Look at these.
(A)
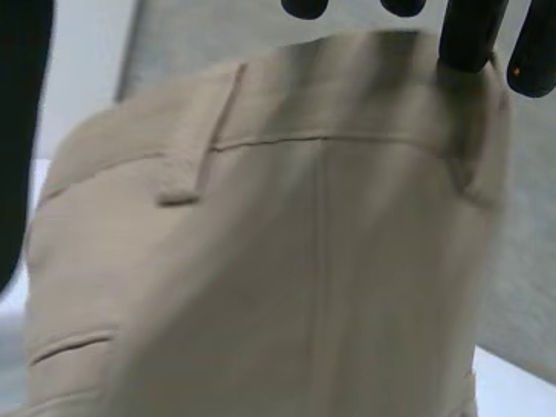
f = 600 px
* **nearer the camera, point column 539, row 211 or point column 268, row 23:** point column 539, row 211
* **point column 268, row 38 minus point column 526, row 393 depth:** 8.9 inches
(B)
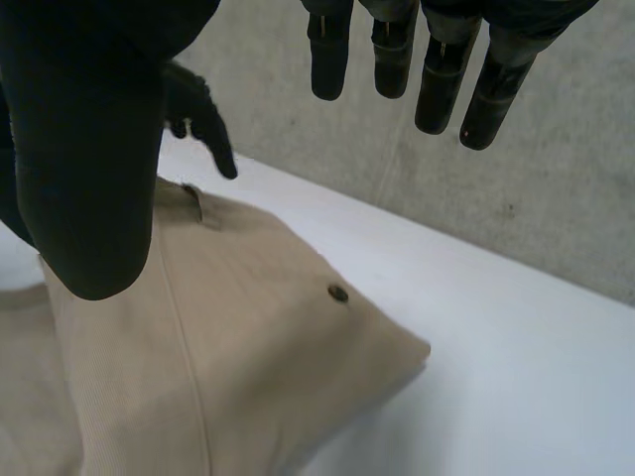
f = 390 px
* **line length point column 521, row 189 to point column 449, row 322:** 11.9 inches
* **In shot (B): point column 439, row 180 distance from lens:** 25.4 inches
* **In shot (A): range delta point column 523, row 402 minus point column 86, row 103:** -14.2 inches
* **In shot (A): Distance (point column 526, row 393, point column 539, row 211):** 7.1 inches
